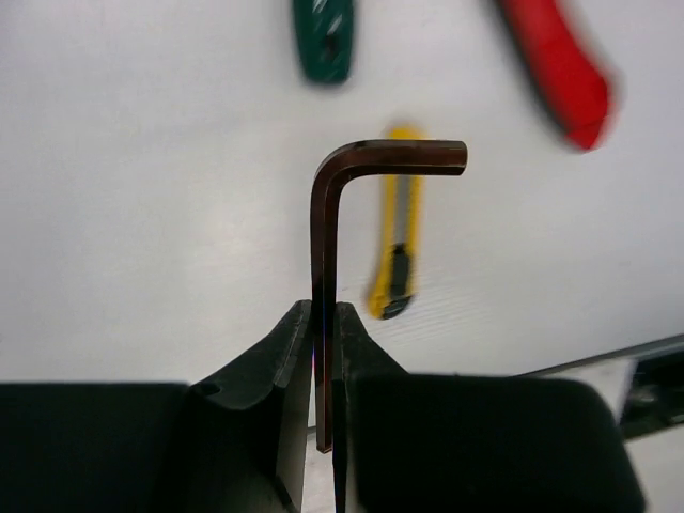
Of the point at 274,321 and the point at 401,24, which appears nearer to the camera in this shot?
the point at 401,24

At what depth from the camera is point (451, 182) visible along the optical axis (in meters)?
0.24

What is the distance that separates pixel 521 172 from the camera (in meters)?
0.24

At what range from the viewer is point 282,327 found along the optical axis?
11.5cm

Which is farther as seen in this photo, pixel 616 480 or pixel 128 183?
pixel 128 183

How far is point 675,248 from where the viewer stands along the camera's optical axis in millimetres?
298

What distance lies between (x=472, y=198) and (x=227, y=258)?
0.484 feet

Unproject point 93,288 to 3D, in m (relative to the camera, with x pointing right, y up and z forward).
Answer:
(-0.136, -0.014, 0.231)

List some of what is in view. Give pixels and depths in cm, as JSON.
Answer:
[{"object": "dark hex key", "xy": [324, 234], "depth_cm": 11.3}]

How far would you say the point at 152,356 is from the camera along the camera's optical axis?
260 millimetres

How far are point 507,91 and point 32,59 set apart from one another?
8.80 inches

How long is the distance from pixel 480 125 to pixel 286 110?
0.10 m

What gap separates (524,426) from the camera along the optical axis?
0.03 metres

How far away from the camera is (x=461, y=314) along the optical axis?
29.1 cm

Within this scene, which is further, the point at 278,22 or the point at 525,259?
the point at 525,259

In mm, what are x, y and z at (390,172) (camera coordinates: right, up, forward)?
(13, 22, 102)

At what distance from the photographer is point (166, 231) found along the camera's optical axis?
0.22 meters

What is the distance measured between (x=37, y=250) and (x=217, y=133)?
113 millimetres
